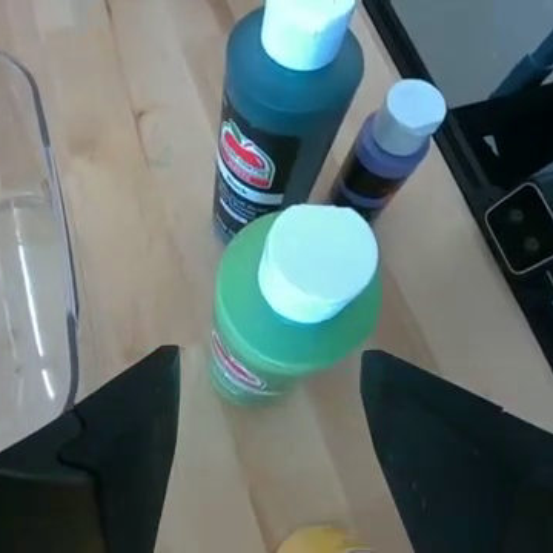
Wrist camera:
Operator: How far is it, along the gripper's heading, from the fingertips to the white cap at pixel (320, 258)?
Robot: 2 cm.
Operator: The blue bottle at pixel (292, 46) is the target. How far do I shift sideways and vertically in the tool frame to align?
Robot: 1 cm to the right, then 7 cm up.
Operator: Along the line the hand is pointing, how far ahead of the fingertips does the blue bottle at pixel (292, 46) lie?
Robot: 8 cm.
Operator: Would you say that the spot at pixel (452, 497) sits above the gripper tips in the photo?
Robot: No.
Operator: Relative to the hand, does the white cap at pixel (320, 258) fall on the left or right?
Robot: Right.
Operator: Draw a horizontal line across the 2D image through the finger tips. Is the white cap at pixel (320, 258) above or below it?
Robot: Above.
